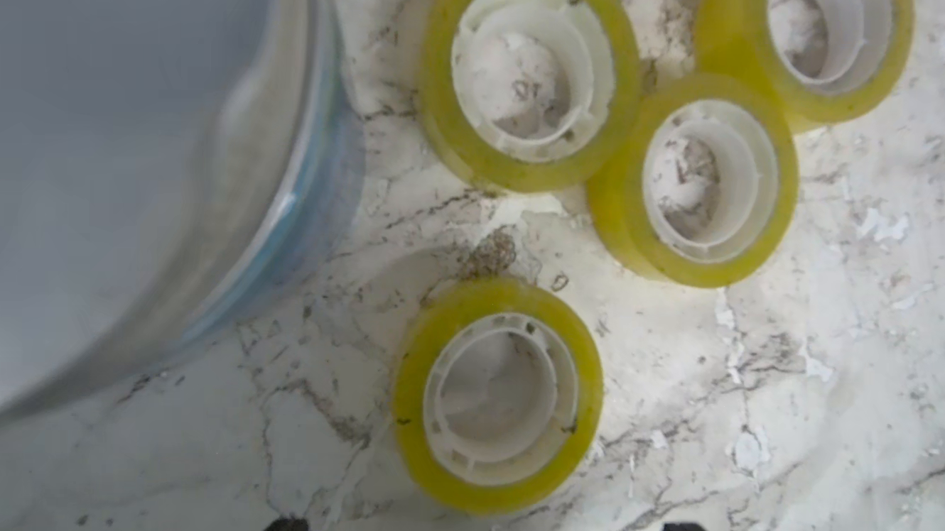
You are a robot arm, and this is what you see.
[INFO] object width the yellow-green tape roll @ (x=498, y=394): 46 millimeters
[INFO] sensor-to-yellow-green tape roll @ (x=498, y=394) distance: 123 millimeters
